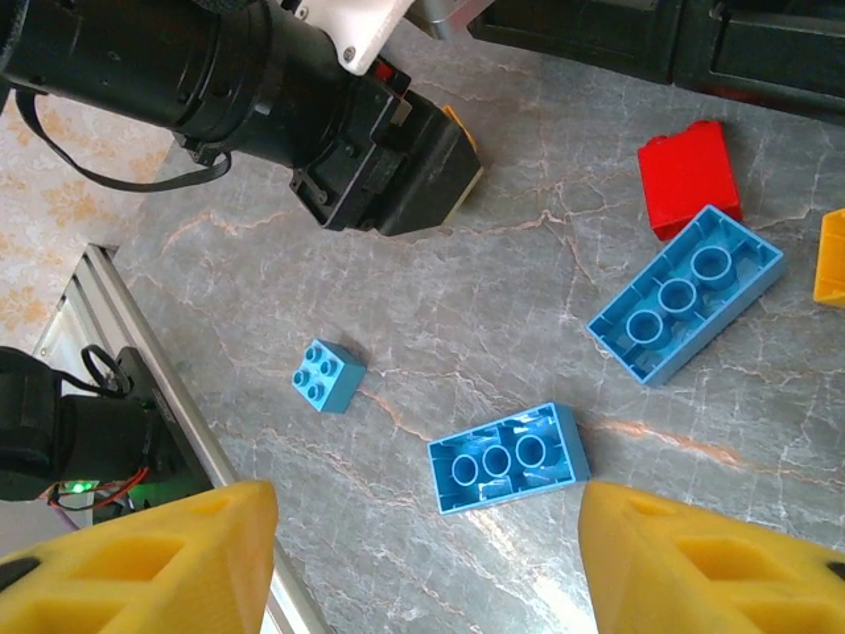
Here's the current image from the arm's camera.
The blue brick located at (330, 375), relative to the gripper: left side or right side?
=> left
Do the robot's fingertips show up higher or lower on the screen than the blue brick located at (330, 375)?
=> lower
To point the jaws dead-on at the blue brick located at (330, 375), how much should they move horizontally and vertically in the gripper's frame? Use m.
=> 0.055 metres left; 0.087 metres down
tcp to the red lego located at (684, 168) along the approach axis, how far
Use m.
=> 0.140 metres
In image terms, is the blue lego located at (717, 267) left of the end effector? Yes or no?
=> no
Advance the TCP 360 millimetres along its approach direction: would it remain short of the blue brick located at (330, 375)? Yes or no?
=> no
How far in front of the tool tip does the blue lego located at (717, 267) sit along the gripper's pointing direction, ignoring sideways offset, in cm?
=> 11.0 centimetres
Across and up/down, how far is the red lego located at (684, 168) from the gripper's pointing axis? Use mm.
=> 102 millimetres right; 35 millimetres up
